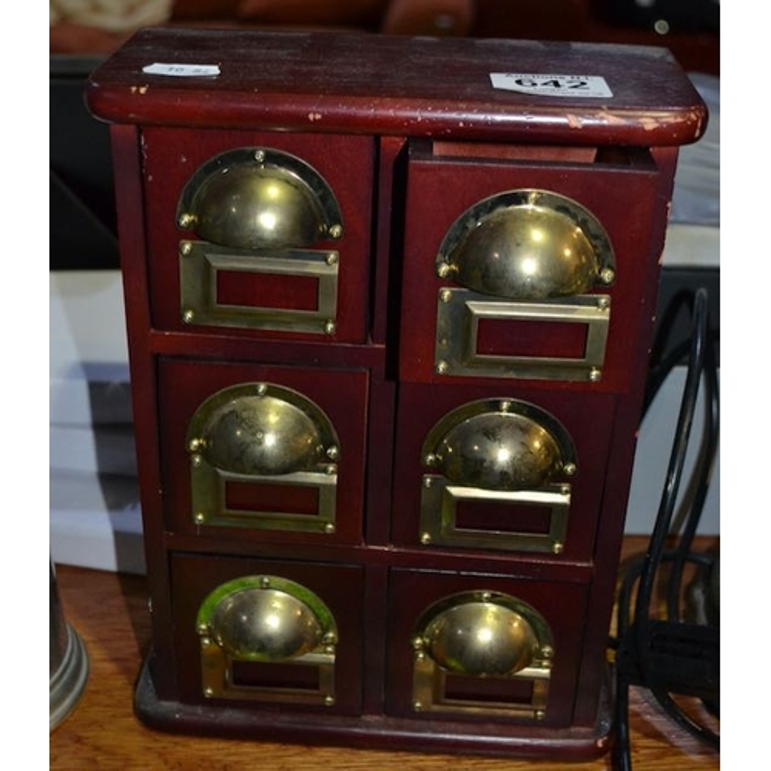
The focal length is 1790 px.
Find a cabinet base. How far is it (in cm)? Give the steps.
Pixel: (370, 731)
Edge pixels: (134, 708), (606, 745)
Apparent size = √((606 − 134)² + (745 − 708)²) = 473 px
Actual size ≈ 22.0 cm
Depth = focal length × actual size ÷ apparent size = 1790 × 22.0 ÷ 473 = 83.3 cm
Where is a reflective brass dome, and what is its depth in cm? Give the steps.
Pixel: (528, 247)
Edge pixels: (443, 247), (609, 249)
Apparent size = √((609 − 443)² + (249 − 247)²) = 166 px
Actual size ≈ 6.4 cm
Depth = focal length × actual size ÷ apparent size = 1790 × 6.4 ÷ 166 = 69.0 cm
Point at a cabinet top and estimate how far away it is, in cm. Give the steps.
Pixel: (401, 88)
Edge pixels: (96, 74), (702, 102)
Apparent size = √((702 − 96)² + (102 − 74)²) = 607 px
Actual size ≈ 23.7 cm
Depth = focal length × actual size ÷ apparent size = 1790 × 23.7 ÷ 607 = 69.9 cm
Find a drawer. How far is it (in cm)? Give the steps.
Pixel: (526, 269)
Edge pixels: (403, 303), (662, 213)
Apparent size = √((662 − 403)² + (303 − 213)²) = 274 px
Actual size ≈ 10.6 cm
Depth = focal length × actual size ÷ apparent size = 1790 × 10.6 ÷ 274 = 69.2 cm
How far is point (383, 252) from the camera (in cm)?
71.9
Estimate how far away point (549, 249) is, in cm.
68.1
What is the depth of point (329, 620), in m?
0.808
